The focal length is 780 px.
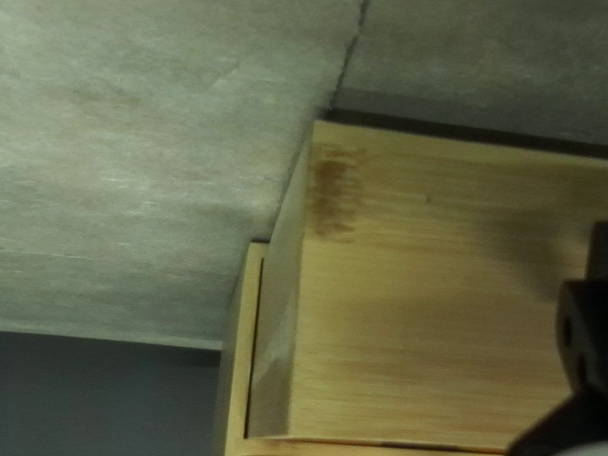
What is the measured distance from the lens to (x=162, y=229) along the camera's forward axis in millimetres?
329

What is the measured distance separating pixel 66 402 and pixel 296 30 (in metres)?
0.588

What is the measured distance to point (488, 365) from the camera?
16.7cm

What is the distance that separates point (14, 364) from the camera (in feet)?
2.245

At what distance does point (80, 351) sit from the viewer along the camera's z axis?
691 millimetres

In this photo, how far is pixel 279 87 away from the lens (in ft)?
0.634

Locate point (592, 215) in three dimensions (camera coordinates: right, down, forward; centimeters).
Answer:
(6.8, -0.3, 18.0)

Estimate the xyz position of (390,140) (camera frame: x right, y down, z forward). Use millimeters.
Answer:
(20, -20, 178)

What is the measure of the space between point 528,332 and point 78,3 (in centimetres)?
11.7

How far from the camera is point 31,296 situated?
0.500m

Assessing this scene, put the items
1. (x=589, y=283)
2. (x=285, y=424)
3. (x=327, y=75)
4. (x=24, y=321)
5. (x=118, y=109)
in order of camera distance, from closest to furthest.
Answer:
(x=589, y=283), (x=285, y=424), (x=327, y=75), (x=118, y=109), (x=24, y=321)

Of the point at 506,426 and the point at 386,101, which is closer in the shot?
the point at 506,426

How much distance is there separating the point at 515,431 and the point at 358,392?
0.116 feet

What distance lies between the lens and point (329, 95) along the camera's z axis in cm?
19.4

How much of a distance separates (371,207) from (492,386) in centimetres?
4.7

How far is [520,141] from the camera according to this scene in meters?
0.209

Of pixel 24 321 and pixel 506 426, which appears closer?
pixel 506 426

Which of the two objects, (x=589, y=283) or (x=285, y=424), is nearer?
(x=589, y=283)

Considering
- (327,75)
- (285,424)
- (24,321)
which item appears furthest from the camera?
(24,321)

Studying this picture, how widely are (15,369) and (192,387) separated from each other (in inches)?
5.73

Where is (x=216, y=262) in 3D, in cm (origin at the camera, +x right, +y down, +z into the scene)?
(-4.0, 1.7, 37.4)

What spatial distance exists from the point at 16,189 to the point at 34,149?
0.046 meters

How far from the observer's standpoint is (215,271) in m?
0.389
